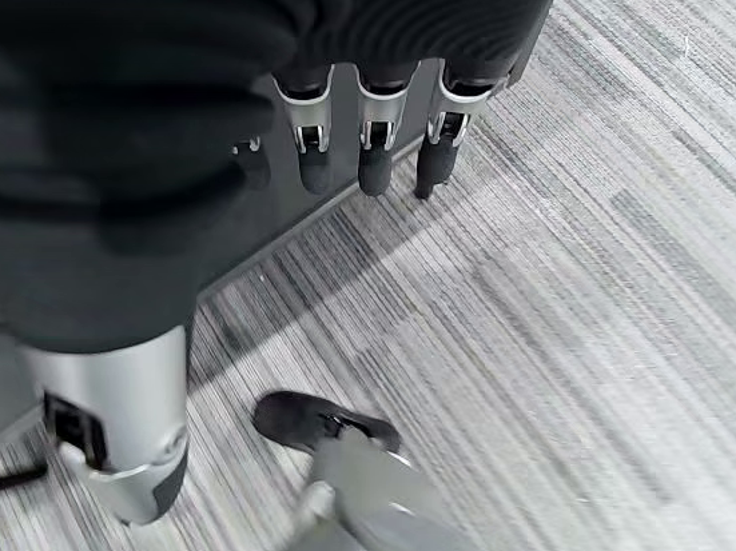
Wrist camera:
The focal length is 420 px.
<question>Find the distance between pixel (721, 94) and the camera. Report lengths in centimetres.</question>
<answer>I'd say 64.4cm.</answer>
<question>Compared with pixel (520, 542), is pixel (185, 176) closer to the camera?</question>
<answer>Yes</answer>
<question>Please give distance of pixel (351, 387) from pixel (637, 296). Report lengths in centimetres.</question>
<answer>Looks like 38.9cm.</answer>
